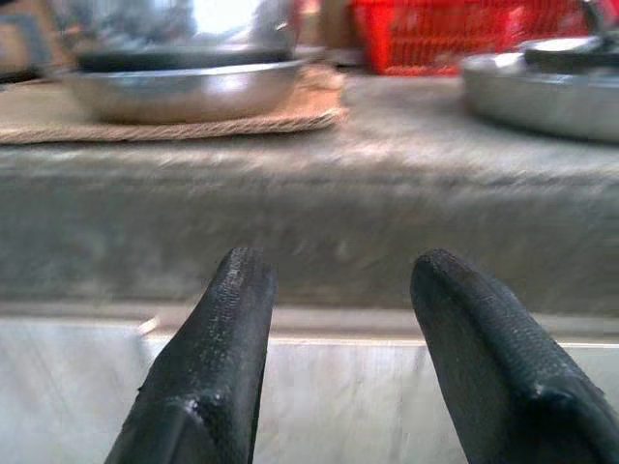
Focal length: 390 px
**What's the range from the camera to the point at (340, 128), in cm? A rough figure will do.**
Estimated at 21 cm.

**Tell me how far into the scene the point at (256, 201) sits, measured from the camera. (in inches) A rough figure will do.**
I'd say 6 in.

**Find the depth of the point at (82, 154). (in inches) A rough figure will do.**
7 in, roughly.

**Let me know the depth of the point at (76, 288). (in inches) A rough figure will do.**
It's 8 in away.

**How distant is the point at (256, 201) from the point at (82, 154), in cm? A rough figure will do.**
Just about 8 cm.

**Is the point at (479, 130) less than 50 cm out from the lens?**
yes

